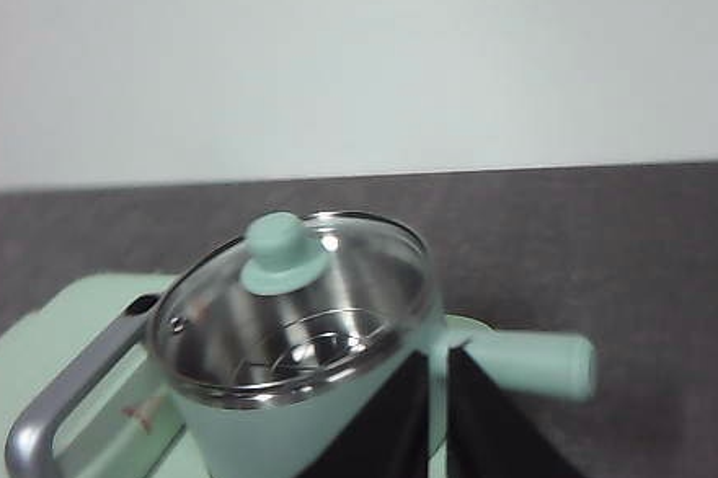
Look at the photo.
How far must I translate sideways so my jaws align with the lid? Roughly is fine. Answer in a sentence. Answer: Centering the tool tip on the lid calls for a sideways translation of 0.09 m left.
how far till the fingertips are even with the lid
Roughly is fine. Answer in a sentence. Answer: Counting only the direction the gripper points, the lid is ahead of the jaw tips by 0.30 m.
